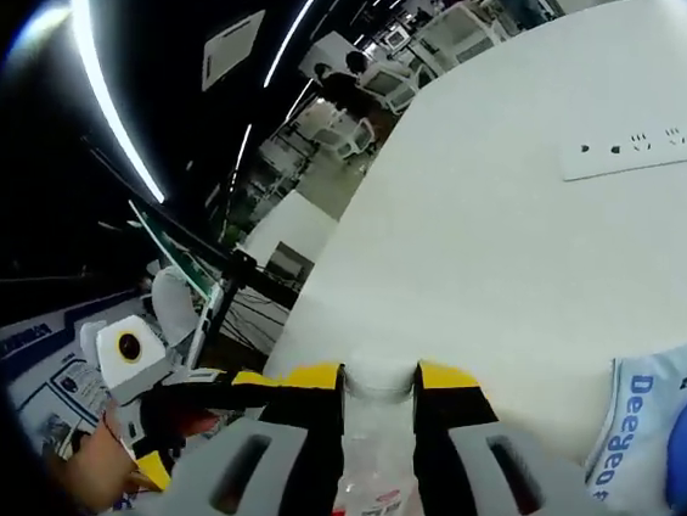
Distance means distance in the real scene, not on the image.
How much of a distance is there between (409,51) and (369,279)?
3.491m

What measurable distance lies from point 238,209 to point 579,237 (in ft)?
18.334

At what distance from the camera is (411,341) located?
0.720 ft

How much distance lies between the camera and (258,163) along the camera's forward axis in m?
5.031

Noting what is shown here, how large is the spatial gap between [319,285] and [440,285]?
0.275m

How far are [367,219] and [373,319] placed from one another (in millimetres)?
214

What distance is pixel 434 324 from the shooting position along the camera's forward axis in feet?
0.684

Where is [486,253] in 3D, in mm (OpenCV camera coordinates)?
(124, -3, 198)

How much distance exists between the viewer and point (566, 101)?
173 millimetres

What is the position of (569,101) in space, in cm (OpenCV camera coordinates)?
(26.0, -18.5, 16.9)

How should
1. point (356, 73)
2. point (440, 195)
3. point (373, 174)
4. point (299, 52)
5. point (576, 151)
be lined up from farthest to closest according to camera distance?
point (299, 52) > point (356, 73) > point (373, 174) > point (440, 195) > point (576, 151)

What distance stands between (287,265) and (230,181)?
3951 mm

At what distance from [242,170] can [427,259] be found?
5537mm

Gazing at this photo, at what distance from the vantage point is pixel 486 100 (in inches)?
12.91

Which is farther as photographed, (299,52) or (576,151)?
(299,52)

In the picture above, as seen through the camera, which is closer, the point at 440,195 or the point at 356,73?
the point at 440,195

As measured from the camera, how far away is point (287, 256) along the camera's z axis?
1.901 metres

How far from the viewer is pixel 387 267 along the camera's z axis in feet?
1.040

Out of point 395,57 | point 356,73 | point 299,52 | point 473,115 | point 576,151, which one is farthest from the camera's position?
point 299,52

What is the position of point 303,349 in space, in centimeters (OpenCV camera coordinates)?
(-6.5, 14.3, 38.1)

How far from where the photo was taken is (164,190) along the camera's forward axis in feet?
12.260

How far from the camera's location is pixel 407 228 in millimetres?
326
